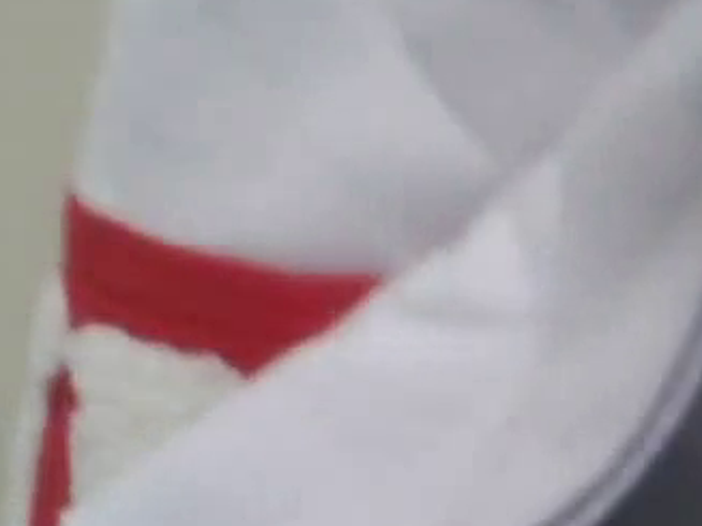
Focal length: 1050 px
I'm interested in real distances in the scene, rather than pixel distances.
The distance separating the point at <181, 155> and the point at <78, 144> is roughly 23 millimeters.
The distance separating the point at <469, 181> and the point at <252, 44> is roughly 36 millimeters.
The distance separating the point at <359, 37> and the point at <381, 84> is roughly 7 millimeters.
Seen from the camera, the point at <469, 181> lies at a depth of 134 millimeters.
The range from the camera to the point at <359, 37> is 139 millimeters.
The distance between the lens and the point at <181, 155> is 152 millimeters.
